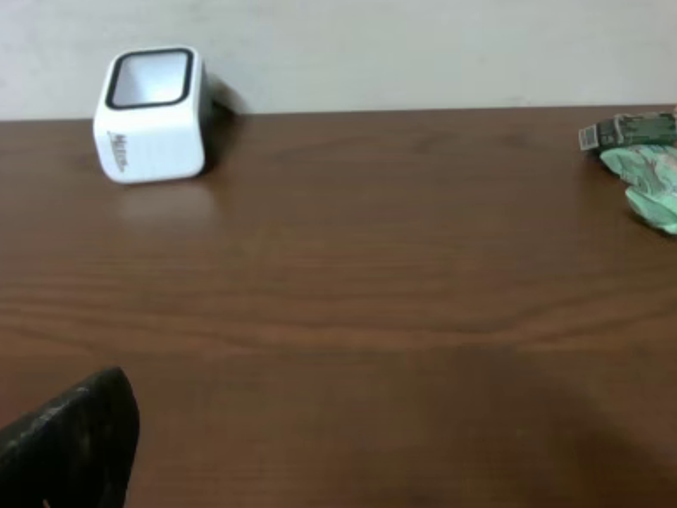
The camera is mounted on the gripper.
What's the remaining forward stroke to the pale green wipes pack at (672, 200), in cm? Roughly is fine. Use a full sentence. Looking down the gripper's axis, the fingertips are behind the pale green wipes pack at (672, 200) by 28 cm.
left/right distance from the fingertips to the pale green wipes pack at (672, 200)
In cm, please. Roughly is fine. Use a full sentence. The left/right displacement of the pale green wipes pack at (672, 200) relative to the tool tip is 19 cm right.
